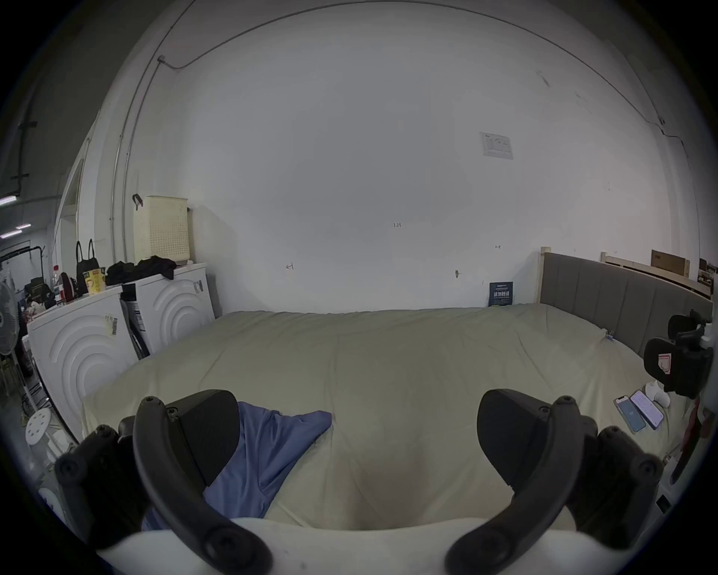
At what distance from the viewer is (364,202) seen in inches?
43.98

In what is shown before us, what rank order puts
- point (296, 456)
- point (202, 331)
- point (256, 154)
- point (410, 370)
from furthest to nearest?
point (256, 154) → point (202, 331) → point (410, 370) → point (296, 456)

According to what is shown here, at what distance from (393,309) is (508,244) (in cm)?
81.7

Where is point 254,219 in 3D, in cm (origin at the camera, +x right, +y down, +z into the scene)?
(-66.7, -43.5, 120.2)

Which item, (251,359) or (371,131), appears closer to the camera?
(251,359)

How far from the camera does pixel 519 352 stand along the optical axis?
0.587 metres

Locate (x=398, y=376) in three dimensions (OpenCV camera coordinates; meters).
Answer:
(0.114, 0.255, 0.577)

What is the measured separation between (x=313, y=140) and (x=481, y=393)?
1434 mm

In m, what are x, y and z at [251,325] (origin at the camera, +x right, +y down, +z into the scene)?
(-0.560, 0.190, 1.003)

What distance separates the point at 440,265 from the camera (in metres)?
1.153

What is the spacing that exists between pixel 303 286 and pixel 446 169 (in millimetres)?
1090

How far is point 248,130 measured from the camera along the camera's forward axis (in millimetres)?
1058

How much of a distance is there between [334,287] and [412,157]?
878mm

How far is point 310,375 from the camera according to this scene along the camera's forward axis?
1.980 feet

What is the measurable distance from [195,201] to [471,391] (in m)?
1.950

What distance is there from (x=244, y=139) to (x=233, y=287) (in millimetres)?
1037

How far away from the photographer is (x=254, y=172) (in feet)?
3.704

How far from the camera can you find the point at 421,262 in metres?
1.160

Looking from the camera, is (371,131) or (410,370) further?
(371,131)

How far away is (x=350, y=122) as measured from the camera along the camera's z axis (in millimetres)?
1006

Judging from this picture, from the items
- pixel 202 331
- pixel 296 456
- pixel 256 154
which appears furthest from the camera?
pixel 256 154

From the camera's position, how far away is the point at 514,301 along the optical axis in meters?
1.141

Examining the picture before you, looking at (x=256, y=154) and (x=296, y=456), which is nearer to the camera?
(x=296, y=456)
